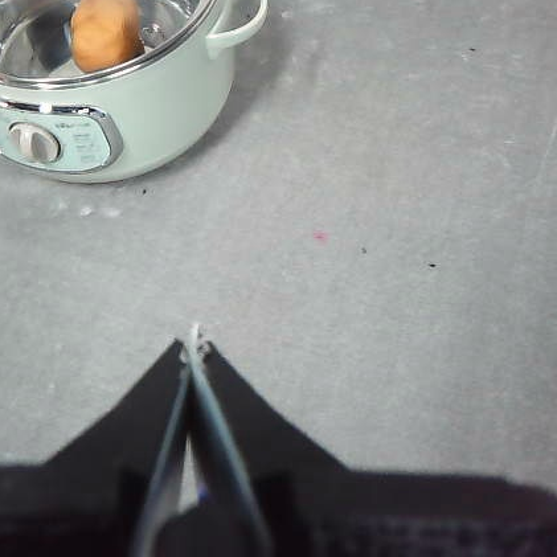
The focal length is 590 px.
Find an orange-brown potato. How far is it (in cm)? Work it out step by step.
Location: (105, 20)
Endpoints: (72, 32), (139, 23)
Size in the image = √((139 - 72)² + (32 - 23)²) = 68 px
Physical size ≈ 5.7 cm
Distance = focal length × physical size / size in the image = 590 × 5.7 / 68 = 49.5 cm
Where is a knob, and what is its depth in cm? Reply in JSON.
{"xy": [37, 146], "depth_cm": 46.1}
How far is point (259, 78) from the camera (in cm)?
58.7
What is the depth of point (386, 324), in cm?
45.5
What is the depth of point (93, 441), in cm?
8.5
